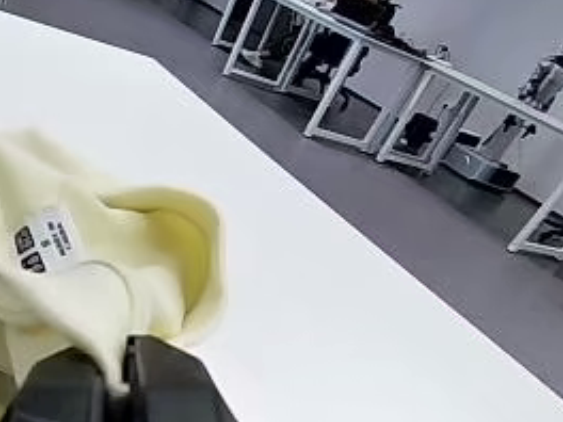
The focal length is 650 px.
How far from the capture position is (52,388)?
0.074 m

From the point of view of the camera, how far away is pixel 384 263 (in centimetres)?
53.0

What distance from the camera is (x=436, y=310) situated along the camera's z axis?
1.611ft

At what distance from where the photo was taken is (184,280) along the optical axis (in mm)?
147

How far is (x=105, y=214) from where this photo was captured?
0.138 metres

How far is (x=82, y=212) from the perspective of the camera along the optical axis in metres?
0.133

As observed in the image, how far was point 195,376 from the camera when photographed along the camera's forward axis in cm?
7.9
